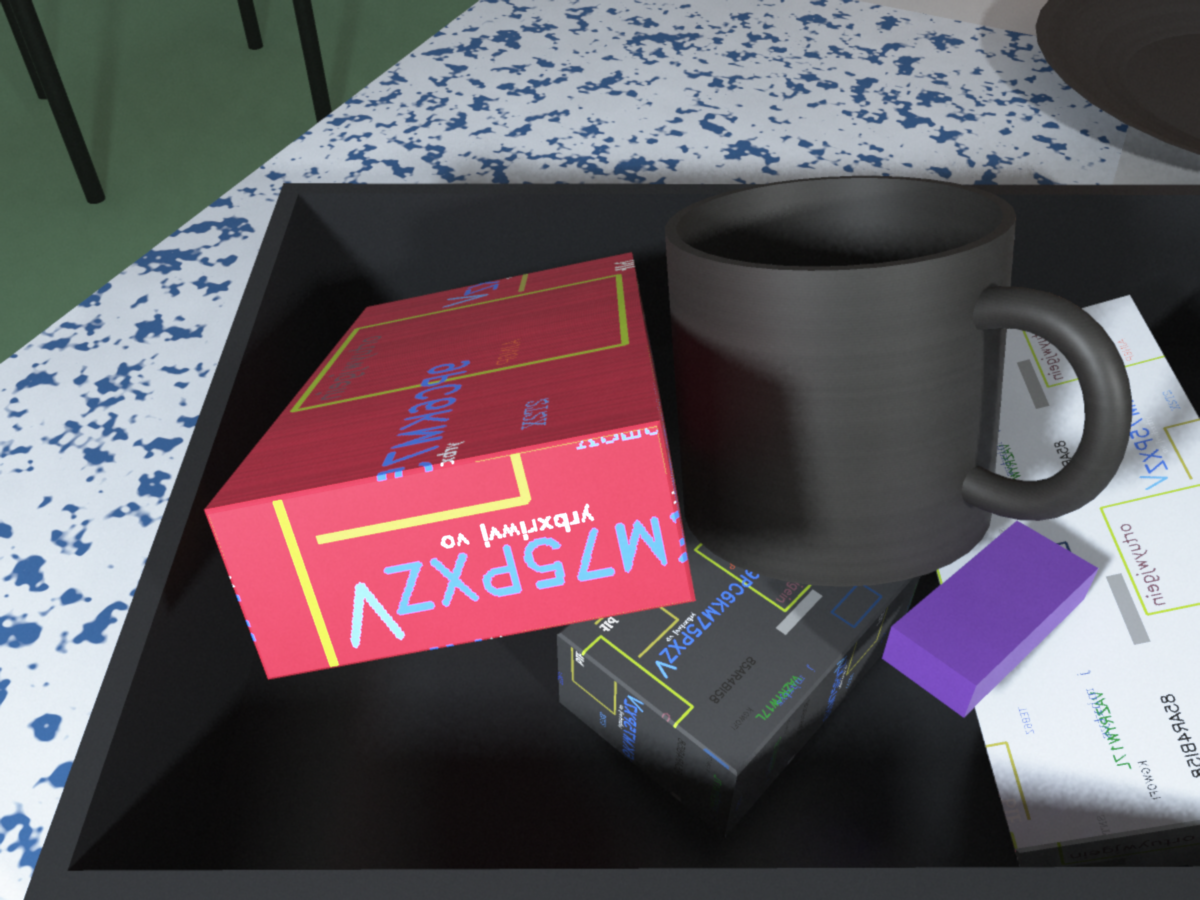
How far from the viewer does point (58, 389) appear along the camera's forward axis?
0.42 meters

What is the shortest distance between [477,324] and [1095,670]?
0.19 m

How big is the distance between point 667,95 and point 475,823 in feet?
1.40

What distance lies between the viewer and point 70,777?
23.1cm

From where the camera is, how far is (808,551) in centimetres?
27.7

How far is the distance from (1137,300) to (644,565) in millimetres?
304

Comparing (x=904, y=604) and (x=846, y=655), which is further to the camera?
(x=904, y=604)

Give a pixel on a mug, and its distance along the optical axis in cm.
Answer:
[864,377], 25.3 cm

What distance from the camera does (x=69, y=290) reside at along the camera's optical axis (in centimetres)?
151.9

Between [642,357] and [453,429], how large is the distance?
0.156ft

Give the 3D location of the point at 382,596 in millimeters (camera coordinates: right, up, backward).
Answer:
(-44, -30, -217)

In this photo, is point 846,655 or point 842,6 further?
point 842,6

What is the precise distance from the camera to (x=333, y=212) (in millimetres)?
394

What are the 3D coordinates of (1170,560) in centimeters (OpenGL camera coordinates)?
(15.5, -3.0, -29.3)

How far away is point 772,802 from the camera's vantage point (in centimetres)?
30.4

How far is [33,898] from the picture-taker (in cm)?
21.3

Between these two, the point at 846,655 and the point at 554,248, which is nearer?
the point at 846,655

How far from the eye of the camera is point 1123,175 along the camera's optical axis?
21.25 inches
